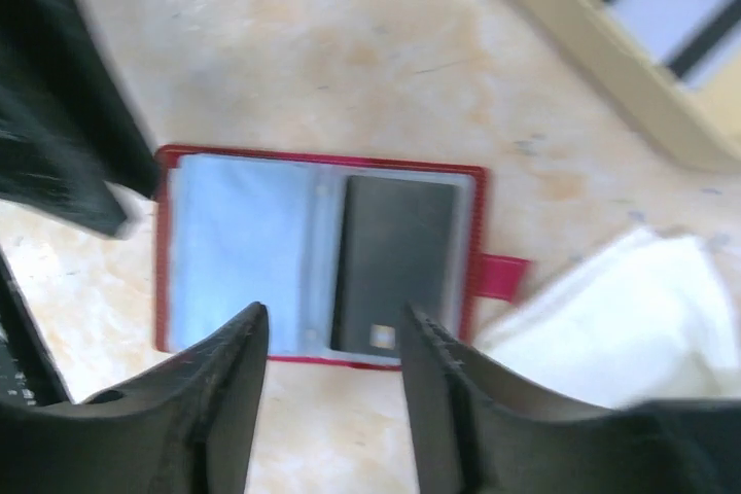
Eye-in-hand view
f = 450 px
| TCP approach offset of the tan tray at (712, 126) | 5.8 centimetres |
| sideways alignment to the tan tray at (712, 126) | 13.9 centimetres to the right |
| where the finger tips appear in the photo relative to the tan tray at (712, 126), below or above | below |
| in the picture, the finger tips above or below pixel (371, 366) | above |
